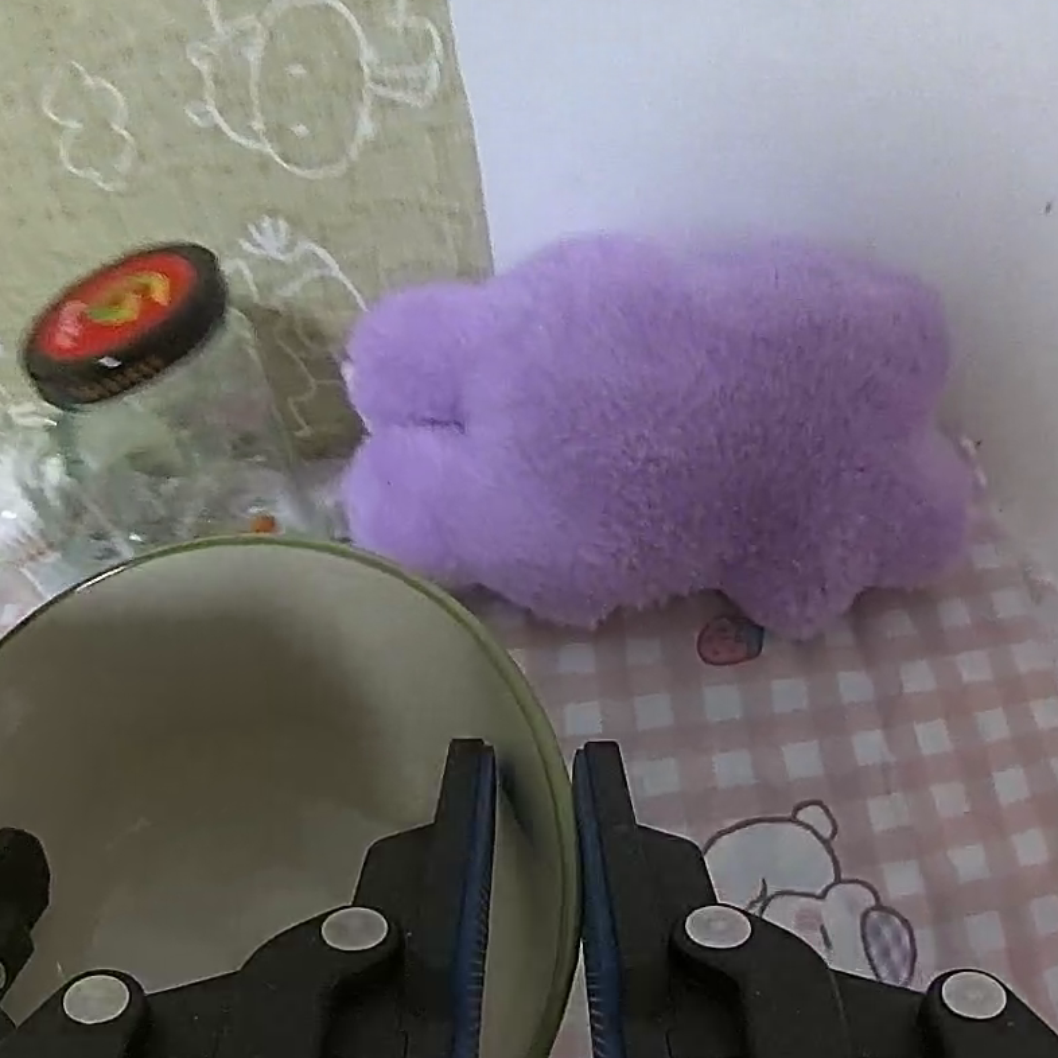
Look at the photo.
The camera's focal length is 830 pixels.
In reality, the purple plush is 12.1 centimeters wide.
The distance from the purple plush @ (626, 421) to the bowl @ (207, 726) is 15.3 centimeters.
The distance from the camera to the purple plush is 25.1 centimeters.
